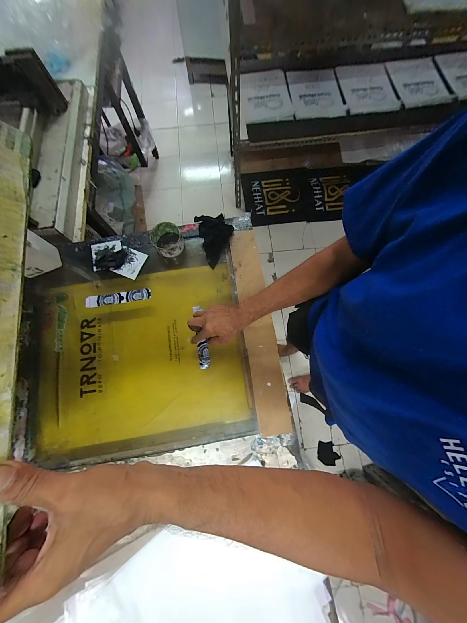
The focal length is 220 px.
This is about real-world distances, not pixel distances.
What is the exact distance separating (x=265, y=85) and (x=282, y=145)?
31.9cm

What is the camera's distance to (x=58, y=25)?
75.0 cm

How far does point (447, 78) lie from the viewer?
3.691 ft

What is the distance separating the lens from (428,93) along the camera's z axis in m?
1.118

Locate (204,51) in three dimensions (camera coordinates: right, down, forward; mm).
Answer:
(-193, -1735, 1457)

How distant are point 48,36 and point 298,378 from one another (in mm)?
1741

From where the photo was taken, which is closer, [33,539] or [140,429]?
[33,539]

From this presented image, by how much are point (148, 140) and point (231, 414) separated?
1682 mm

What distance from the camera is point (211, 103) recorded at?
5.511ft

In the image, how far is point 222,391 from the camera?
56.3 centimetres

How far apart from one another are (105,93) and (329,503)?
1540mm

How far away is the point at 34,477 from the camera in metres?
0.167

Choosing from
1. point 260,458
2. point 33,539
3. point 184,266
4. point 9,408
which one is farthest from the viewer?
point 184,266

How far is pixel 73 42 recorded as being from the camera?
0.801m

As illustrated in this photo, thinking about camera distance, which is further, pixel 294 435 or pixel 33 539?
pixel 294 435

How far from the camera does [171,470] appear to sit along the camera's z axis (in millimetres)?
217

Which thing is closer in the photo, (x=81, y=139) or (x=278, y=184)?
(x=81, y=139)

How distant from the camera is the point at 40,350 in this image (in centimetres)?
56.4

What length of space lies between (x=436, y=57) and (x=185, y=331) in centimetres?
190.8

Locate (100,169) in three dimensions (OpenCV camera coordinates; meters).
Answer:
(-0.708, -0.758, 1.162)

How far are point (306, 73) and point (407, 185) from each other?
1385 mm

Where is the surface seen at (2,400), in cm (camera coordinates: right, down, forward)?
(-18.3, 7.0, 17.3)

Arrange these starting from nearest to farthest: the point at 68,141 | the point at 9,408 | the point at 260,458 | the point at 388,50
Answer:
1. the point at 9,408
2. the point at 260,458
3. the point at 68,141
4. the point at 388,50
